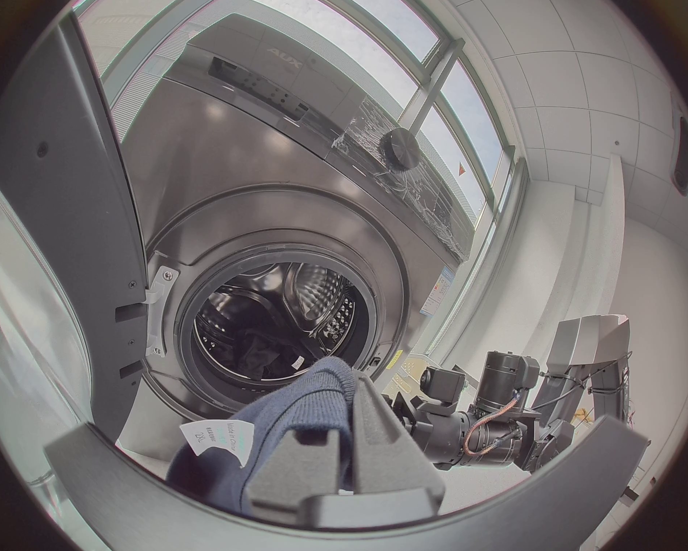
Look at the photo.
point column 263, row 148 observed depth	6.4 inches.
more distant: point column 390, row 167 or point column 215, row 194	Point column 390, row 167.
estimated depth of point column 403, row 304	13.6 inches.
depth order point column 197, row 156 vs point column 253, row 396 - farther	Point column 253, row 396.
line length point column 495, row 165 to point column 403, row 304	98.4 inches.
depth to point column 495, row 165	64.8 inches.
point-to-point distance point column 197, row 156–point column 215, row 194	1.7 inches.
